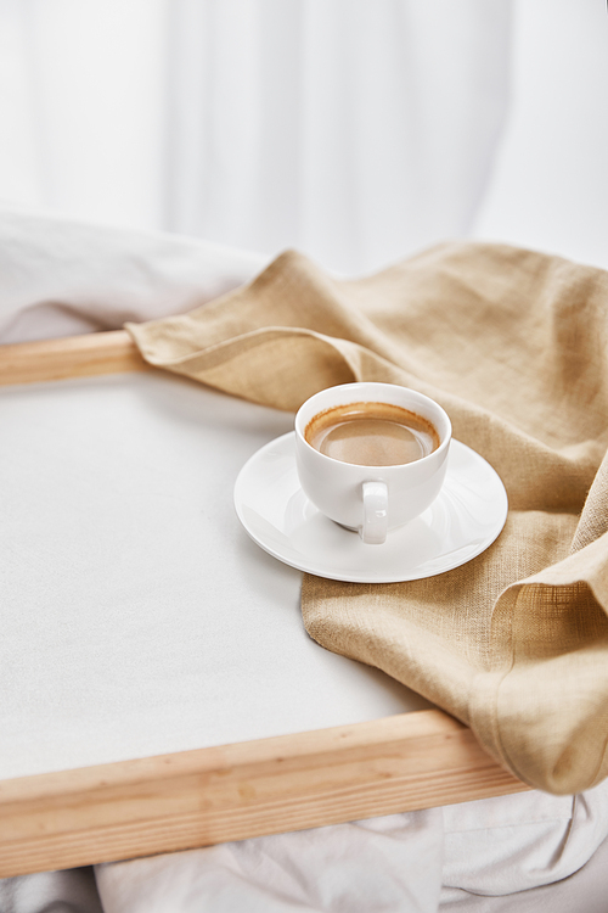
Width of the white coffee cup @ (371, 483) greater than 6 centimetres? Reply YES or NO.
YES
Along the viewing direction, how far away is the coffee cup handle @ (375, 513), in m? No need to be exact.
0.63
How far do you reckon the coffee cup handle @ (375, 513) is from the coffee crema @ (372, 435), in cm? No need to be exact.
8
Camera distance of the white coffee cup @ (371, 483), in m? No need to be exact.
0.64
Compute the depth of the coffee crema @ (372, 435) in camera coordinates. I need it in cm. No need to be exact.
70
